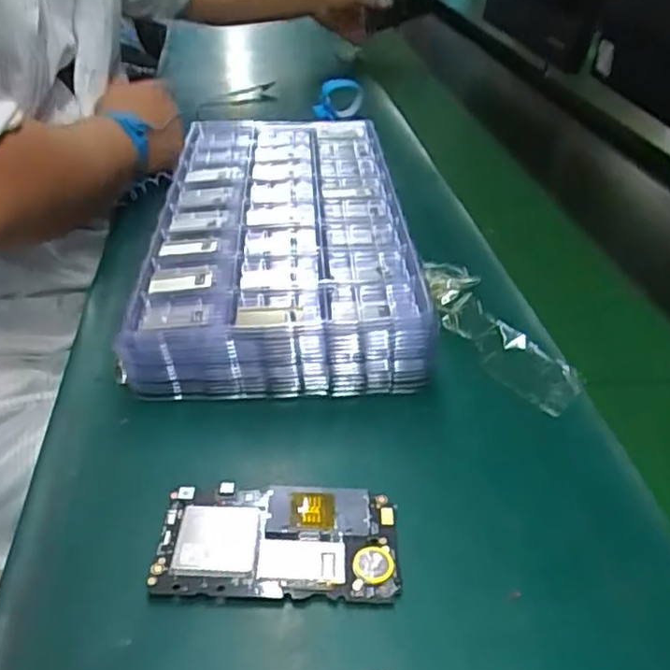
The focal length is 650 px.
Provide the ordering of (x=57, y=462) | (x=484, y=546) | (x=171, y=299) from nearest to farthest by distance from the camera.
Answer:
(x=484, y=546) → (x=57, y=462) → (x=171, y=299)

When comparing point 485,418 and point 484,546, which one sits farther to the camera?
point 485,418

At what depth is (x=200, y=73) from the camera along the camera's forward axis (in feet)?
3.582

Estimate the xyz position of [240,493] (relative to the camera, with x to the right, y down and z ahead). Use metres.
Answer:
(-0.054, 0.091, 0.370)

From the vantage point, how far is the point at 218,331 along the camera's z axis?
417 millimetres

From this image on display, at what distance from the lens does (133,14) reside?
5.449 feet

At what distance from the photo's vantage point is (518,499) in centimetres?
38.3

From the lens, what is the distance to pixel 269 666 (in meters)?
0.298

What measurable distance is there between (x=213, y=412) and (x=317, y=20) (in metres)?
0.877

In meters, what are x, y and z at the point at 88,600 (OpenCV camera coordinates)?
(-0.122, 0.132, 0.322)

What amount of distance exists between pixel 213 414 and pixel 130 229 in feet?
0.996

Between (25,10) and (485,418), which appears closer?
(485,418)

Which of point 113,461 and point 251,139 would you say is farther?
point 251,139

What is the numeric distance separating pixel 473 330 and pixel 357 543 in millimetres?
203

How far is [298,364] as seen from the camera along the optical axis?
0.429m

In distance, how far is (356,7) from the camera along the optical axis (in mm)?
1076

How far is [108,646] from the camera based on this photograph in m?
0.304

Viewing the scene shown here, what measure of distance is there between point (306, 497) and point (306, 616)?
65 mm

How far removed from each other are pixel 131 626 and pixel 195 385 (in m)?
0.161

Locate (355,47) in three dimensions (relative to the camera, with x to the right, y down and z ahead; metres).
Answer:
(0.038, -0.537, 1.209)

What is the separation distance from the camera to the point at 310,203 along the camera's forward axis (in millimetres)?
573

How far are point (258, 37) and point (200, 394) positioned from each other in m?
0.917

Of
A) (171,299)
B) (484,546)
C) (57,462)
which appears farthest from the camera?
(171,299)
